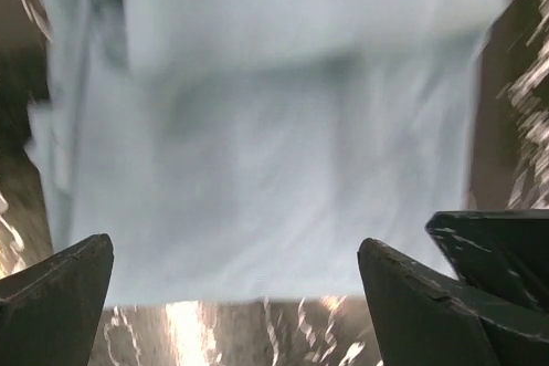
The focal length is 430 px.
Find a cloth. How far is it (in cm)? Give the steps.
Pixel: (263, 108)
Edge pixels: (31, 112), (471, 126)
Size in pixels = √((471 − 31)² + (126 − 112)²) = 440 px
True size ≈ 27.9 cm
Distance from the camera = focal length × true size / size in pixels = 430 × 27.9 / 440 = 27.3 cm
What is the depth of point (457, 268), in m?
0.205
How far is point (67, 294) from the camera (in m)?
0.112
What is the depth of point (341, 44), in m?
0.256
